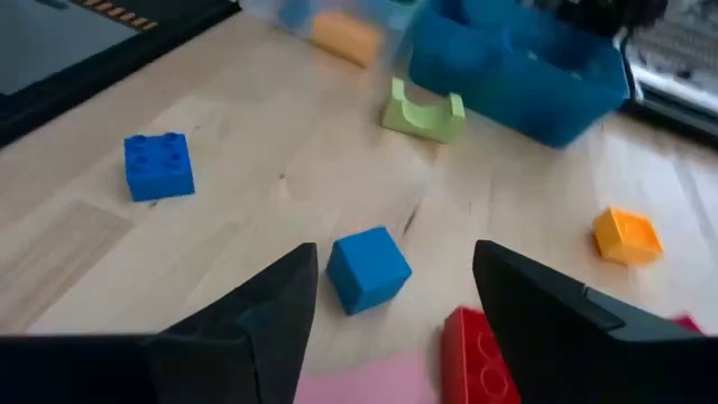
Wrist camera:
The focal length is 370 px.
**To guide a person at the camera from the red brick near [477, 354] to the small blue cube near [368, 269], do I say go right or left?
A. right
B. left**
B

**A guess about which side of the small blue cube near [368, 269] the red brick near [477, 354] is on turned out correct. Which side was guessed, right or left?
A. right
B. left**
A

